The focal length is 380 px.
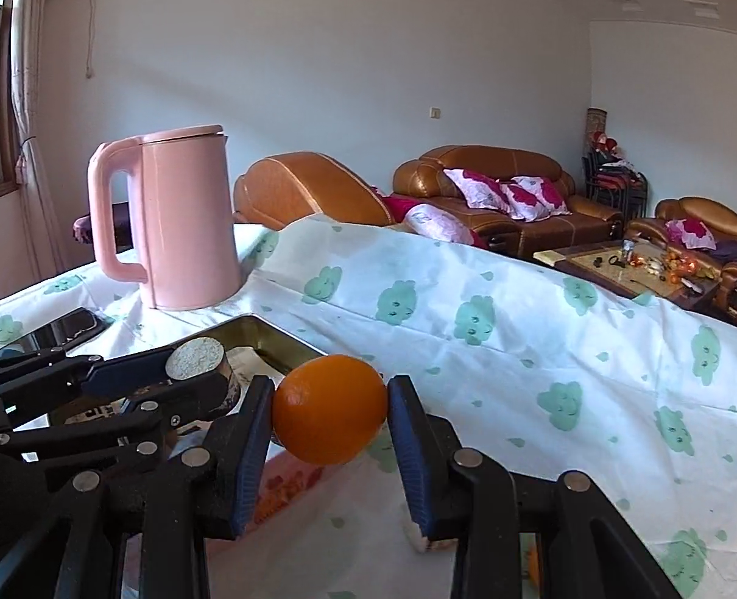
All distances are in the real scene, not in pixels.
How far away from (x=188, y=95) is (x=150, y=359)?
2.35 metres

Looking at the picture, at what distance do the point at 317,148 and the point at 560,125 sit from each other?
2.84m

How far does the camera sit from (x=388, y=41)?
7.586ft

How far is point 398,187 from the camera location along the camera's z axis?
270.2 cm

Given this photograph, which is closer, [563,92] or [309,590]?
[309,590]

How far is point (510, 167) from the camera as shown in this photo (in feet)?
9.54

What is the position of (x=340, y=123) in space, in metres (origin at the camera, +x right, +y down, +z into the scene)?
(-0.173, -1.233, 2.417)

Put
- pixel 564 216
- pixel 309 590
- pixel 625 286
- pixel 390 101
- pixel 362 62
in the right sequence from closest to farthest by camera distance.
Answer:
1. pixel 309 590
2. pixel 625 286
3. pixel 362 62
4. pixel 390 101
5. pixel 564 216

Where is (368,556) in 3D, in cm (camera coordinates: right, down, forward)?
(0.4, 14.2, 17.2)

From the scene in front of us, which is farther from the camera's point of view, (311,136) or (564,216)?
(564,216)

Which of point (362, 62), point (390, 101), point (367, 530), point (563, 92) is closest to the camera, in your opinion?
point (367, 530)

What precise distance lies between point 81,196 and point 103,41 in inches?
39.90

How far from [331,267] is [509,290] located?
218mm

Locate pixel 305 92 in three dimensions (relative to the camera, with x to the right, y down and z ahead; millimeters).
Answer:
(-395, -1387, 2214)

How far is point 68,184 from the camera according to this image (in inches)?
65.62

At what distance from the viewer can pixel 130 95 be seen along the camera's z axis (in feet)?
5.50

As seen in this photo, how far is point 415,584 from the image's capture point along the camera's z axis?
157mm

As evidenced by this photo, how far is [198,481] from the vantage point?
6.5cm

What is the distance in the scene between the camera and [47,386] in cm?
12.0

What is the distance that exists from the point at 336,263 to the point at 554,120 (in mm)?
4040

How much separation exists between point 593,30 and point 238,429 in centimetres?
542.0

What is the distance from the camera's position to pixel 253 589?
0.14 m
